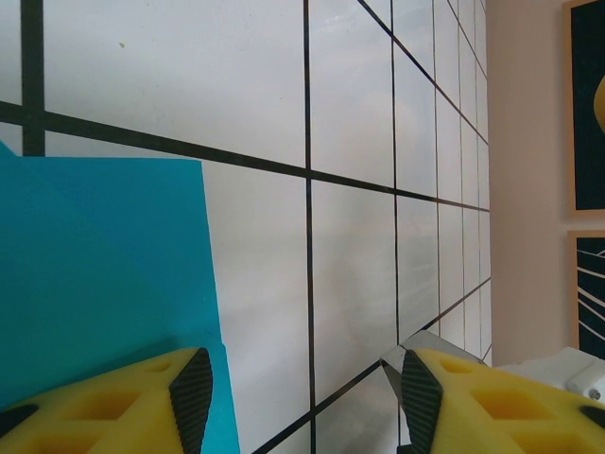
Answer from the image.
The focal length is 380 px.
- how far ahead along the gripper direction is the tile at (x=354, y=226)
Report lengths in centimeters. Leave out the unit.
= 10.2
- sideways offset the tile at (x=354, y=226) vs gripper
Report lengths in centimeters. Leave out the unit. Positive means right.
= 2.5
